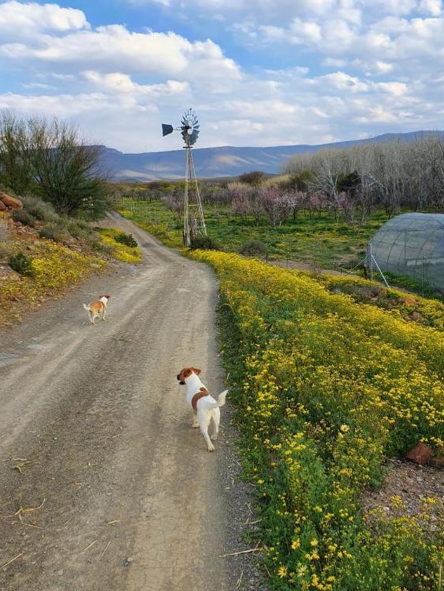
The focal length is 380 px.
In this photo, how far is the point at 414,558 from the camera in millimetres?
3460

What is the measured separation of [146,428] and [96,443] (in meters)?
0.74

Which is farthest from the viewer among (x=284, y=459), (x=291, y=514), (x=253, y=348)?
(x=253, y=348)

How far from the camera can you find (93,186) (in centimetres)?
3404

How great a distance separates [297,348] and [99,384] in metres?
4.09

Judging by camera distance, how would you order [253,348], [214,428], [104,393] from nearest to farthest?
[214,428] → [104,393] → [253,348]

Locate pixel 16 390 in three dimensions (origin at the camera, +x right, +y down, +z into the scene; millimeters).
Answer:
(-3749, 1739, 7155)

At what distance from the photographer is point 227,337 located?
33.1 feet

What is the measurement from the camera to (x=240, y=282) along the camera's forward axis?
1581 centimetres

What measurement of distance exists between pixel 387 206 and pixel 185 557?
62037 millimetres

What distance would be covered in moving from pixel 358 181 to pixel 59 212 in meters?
55.0

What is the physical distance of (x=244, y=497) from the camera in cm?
454

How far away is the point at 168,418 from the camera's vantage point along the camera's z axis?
20.4ft

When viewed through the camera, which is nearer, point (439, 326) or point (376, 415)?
point (376, 415)

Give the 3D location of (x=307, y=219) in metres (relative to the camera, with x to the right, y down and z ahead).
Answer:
(12.42, -11.04, 54.72)

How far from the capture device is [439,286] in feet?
59.1

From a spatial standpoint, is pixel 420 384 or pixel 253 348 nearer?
pixel 420 384

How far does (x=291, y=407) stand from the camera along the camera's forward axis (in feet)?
20.2

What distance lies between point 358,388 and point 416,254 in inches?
662

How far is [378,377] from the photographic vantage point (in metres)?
6.58

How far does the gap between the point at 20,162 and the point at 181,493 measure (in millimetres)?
35055

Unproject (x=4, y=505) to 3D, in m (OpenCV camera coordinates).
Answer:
(-2.45, 2.38, 4.43)
